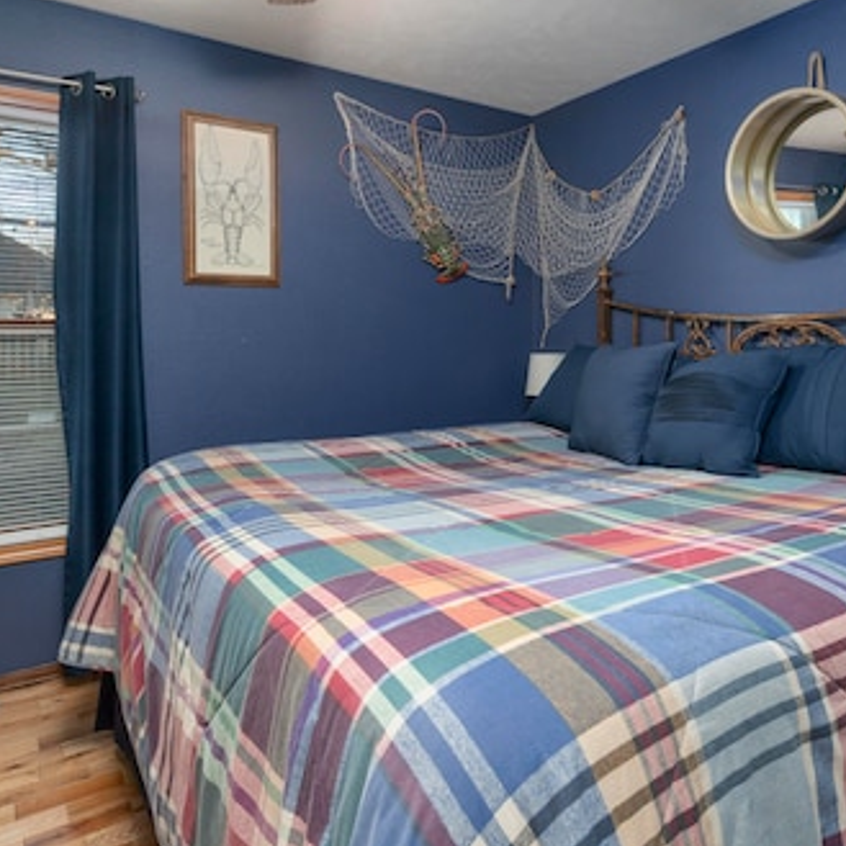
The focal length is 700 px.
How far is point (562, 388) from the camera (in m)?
2.880
